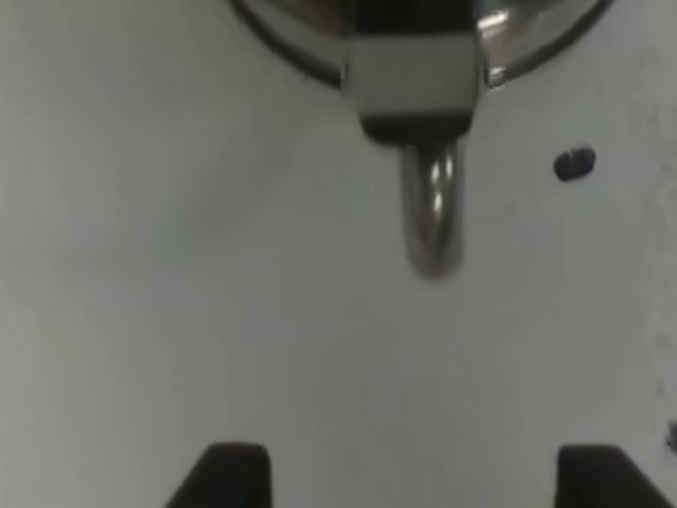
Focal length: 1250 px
**Question:** The point at (x=168, y=366): more than 20 cm from the lens or not? Reply YES or NO.
**Answer:** YES

**Question:** The point at (x=213, y=215): more than 40 cm from the lens or not? Reply YES or NO.
**Answer:** NO

**Question:** The point at (x=1, y=426): more than 60 cm from the lens or not? Reply YES or NO.
**Answer:** NO

**Question:** The point at (x=304, y=376): more than 46 cm from the lens or not? Reply YES or NO.
**Answer:** NO

**Question:** The point at (x=248, y=306): more than 20 cm from the lens or not? Reply YES or NO.
**Answer:** YES

**Question:** The point at (x=83, y=393): more than 58 cm from the lens or not? Reply YES or NO.
**Answer:** NO

**Question:** What's the distance between the point at (x=248, y=306) and the point at (x=83, y=393)?
**Answer:** 3.7 cm

